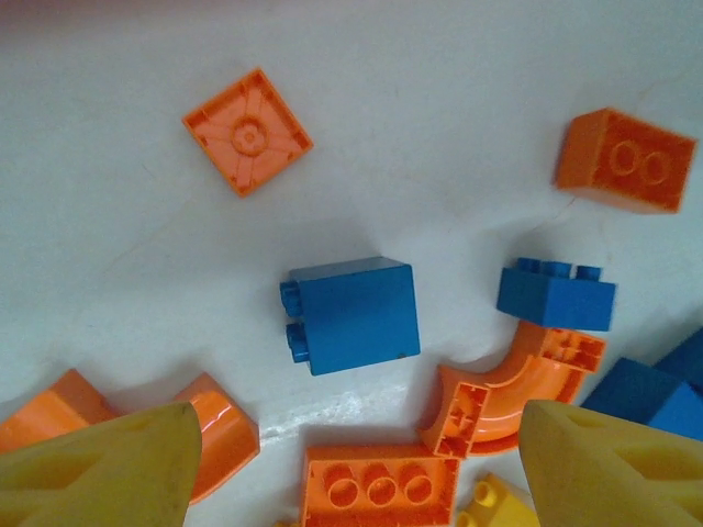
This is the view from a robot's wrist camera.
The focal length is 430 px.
> Seen from the camera, does reaching the orange arch from its left put the hand between the orange three-hole brick at (379,483) and the orange arch?
yes
> If the blue brick at (352,313) were nudged slightly to the left in the image, would the gap between it and the orange arch in the photo shrink?
no
